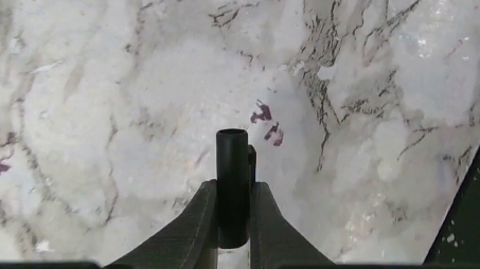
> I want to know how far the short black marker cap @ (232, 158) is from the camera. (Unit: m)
0.139 m.
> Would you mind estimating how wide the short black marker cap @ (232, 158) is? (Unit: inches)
0.5 in.
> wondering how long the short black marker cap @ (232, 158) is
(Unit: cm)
4.0 cm.
